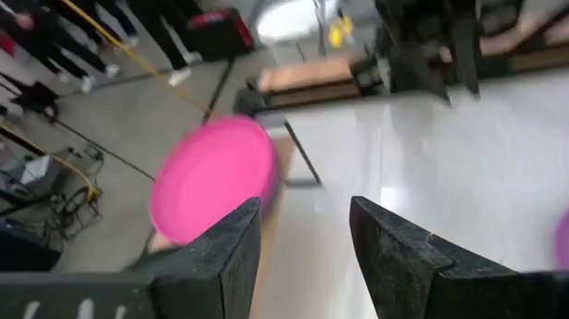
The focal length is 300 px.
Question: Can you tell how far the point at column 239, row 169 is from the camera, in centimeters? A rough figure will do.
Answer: Approximately 39 centimeters.

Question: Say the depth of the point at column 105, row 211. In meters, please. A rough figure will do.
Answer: About 2.14 meters.

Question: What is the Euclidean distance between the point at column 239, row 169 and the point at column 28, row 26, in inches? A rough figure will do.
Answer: Close to 144 inches.

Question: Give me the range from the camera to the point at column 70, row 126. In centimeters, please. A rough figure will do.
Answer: Depth: 320 centimeters.

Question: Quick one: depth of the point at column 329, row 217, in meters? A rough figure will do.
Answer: I'd say 0.52 meters.

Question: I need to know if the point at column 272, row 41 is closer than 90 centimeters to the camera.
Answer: No

